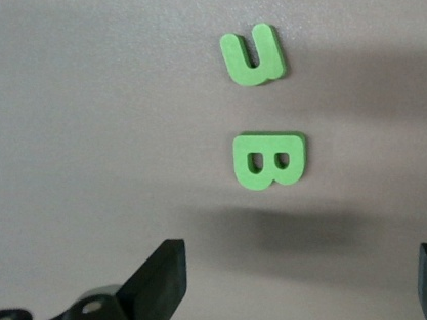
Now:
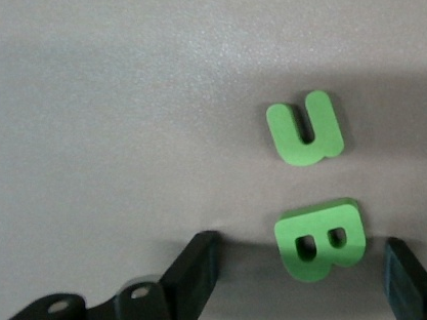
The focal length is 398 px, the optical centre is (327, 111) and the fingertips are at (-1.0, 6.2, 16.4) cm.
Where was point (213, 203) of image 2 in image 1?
[179, 118]
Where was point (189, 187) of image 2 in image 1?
[159, 104]
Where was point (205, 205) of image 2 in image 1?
[172, 120]
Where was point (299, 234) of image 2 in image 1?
[252, 150]
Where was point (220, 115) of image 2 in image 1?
[184, 44]
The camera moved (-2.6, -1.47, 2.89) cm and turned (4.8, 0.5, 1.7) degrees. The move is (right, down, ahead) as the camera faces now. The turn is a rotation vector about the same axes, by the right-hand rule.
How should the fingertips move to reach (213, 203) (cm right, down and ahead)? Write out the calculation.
Same point in image 1: (179, 118)
Lens distortion: small
With the camera's turn undone = (179, 118) rotated by (-4.8, -0.5, -1.7) degrees = (175, 156)
Parallax in y = 156 − 203 = -47 px
Pixels from centre = 156 − 111 = 45 px
Depth = (focal length × move down − pixels from centre × move ahead) ÷ parallax = (398 × (-1.47) − 45 × 2.89) ÷ (-47) = (-585.06 − 130.05) ÷ (-47) = -715.11 ÷ (-47) = 15.2 cm
Right of the camera = (x − centre x) × depth ÷ focal length = (213 − 327) × 15.2 ÷ 398 = -4.4 cm
Down from the camera = (y − centre y) × depth ÷ focal length = (203 − 111) × 15.2 ÷ 398 = 3.5 cm
Offset = (right, down, depth) − fingertips = (-4.4, 3.5, 15.2) − (-1.0, 6.2, 16.4) = (-3.4, -2.7, -1.2) cm
Between the fingers? no
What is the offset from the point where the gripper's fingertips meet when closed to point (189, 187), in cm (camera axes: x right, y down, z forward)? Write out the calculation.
Same point in image 1: (159, 104)
Lens distortion: small
With the camera's turn undone = (159, 104) rotated by (-4.8, -0.5, -1.7) degrees = (155, 142)
Parallax in y = 142 − 187 = -45 px
Pixels from centre = 142 − 111 = 31 px
Depth = (focal length × move down − pixels from centre × move ahead) ÷ parallax = (398 × (-1.47) − 31 × 2.89) ÷ (-45) = (-585.06 − 89.59) ÷ (-45) = -674.65 ÷ (-45) = 15.0 cm
Right of the camera = (x − centre x) × depth ÷ focal length = (189 − 327) × 15.0 ÷ 398 = -5.2 cm
Down from the camera = (y − centre y) × depth ÷ focal length = (187 − 111) × 15.0 ÷ 398 = 2.9 cm
Offset = (right, down, depth) − fingertips = (-5.2, 2.9, 15.0) − (-1.0, 6.2, 16.4) = (-4.2, -3.3, -1.4) cm
Between the fingers? no
